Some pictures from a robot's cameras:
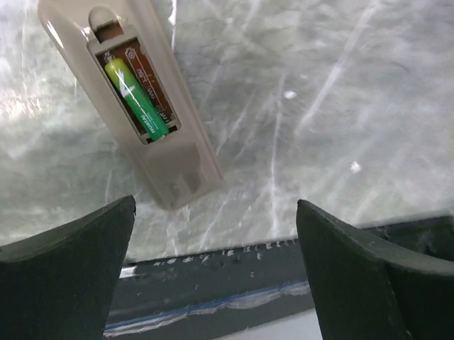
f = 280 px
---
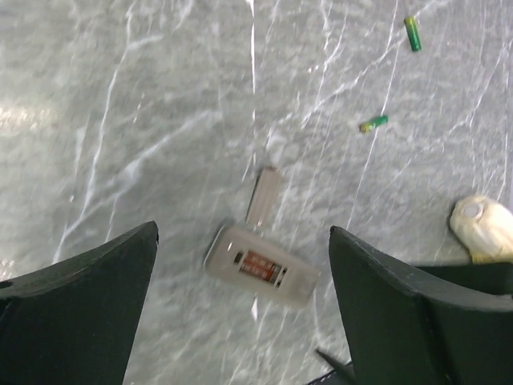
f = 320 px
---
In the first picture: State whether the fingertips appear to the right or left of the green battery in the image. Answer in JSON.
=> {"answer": "right"}
